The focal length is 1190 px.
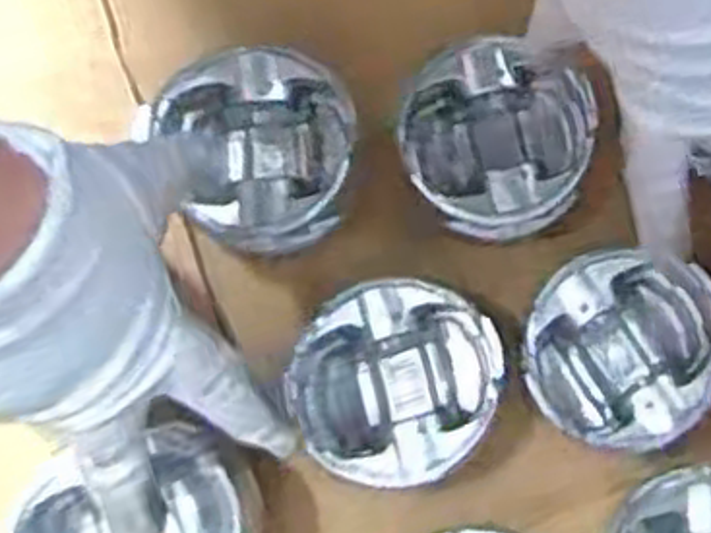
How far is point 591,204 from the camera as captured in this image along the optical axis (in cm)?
57.6

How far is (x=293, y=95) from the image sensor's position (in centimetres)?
53.8

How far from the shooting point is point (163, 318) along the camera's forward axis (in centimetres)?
42.4

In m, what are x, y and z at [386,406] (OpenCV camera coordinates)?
(0.017, 0.061, 0.542)

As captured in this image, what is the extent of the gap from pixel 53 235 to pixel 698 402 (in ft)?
0.853

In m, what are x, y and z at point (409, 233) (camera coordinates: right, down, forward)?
(0.029, -0.016, 0.597)

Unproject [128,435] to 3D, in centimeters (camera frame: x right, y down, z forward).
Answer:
(-7.4, 5.7, 44.7)

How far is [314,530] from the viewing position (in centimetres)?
55.6

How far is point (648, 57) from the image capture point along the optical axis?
0.388m

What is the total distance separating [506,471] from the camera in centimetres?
56.0

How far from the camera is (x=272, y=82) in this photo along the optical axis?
53.2 centimetres

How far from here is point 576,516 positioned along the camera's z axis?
547mm

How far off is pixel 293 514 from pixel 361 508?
29 mm

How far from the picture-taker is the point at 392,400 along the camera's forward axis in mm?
542

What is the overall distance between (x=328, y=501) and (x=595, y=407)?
126 millimetres
